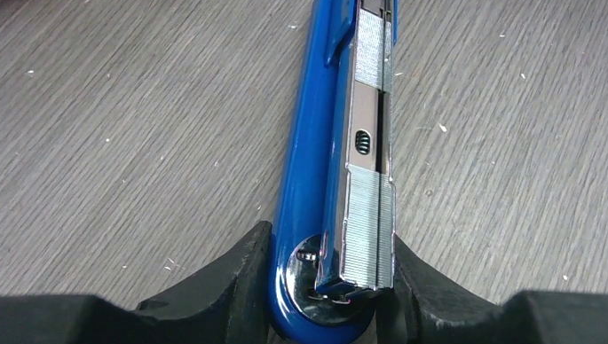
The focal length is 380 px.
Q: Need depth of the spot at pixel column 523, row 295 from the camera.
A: 3.4 centimeters.
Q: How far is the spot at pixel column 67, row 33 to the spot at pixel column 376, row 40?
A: 15.1 centimeters.
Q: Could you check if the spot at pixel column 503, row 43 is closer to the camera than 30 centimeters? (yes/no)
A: Yes.
